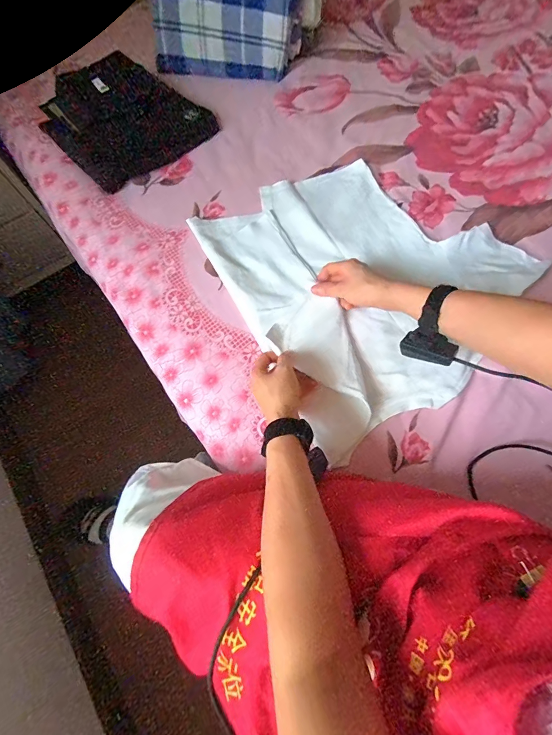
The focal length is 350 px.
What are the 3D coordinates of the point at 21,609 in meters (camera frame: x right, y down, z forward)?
(-0.537, 0.512, 0.736)

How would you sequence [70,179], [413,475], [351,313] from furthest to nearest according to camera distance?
[70,179]
[351,313]
[413,475]

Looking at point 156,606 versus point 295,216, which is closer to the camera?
point 156,606

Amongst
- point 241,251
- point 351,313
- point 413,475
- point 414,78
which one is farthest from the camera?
point 414,78

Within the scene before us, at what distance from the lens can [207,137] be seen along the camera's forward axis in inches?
29.42

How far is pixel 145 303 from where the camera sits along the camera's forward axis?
24.25 inches

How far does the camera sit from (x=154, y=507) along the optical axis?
406mm

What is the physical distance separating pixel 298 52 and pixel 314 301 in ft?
2.21

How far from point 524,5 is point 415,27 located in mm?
323

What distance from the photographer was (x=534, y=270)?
23.65 inches

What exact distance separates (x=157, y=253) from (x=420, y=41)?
0.81m

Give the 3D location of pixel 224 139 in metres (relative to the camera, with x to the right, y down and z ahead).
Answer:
(-0.113, -0.500, 0.763)

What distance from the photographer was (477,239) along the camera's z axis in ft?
2.01

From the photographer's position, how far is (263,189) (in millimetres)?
685

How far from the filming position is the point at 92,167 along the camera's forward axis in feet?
2.29

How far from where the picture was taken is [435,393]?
1.730 ft

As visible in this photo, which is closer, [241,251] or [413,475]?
[413,475]

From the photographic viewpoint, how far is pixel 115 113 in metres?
0.72

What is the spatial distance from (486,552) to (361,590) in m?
0.13

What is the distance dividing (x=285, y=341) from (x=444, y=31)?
0.92 metres

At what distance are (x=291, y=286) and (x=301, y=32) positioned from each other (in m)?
0.65

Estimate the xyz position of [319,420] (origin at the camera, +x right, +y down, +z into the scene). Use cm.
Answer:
(6.5, 7.9, 52.2)

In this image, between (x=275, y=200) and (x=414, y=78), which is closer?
(x=275, y=200)
